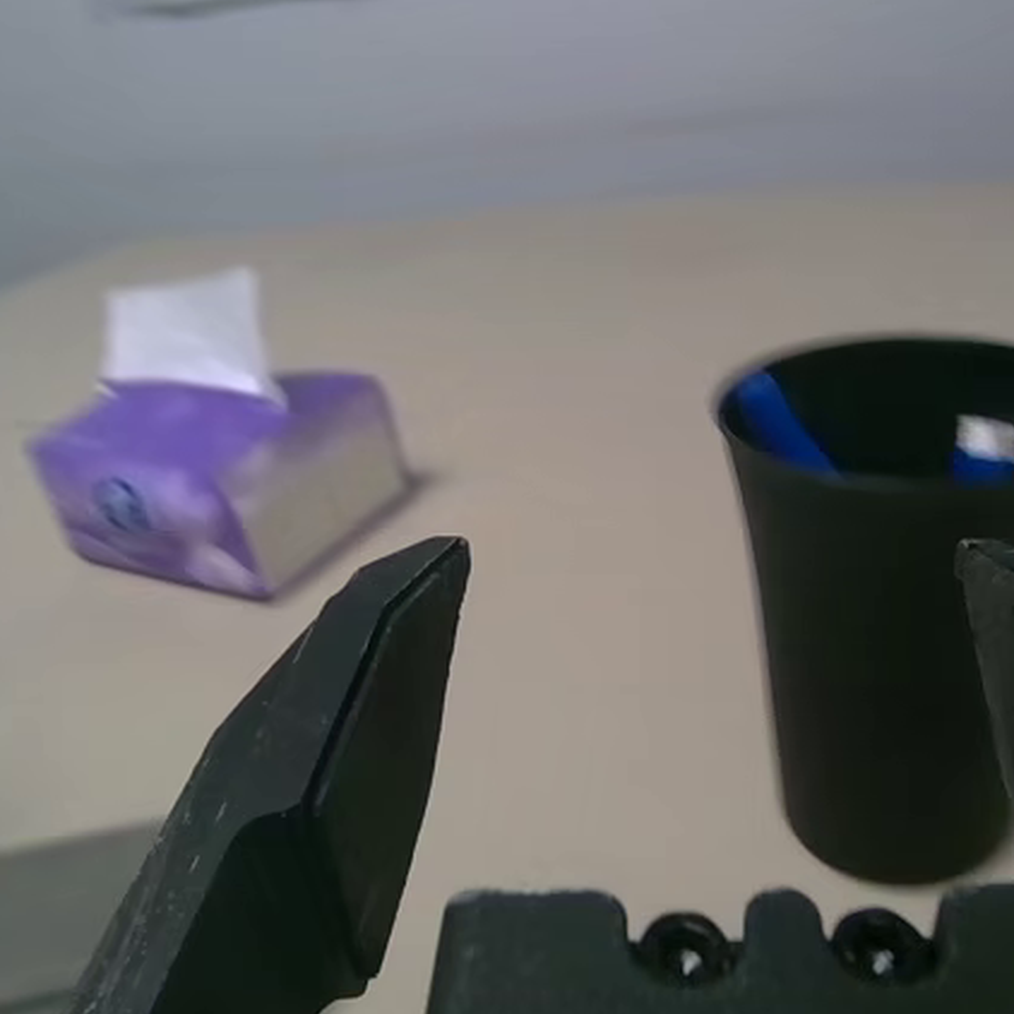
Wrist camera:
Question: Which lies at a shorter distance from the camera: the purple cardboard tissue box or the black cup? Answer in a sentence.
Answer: Of the purple cardboard tissue box and the black cup, the camera is closer to the black cup.

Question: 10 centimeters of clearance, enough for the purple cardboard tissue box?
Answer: yes

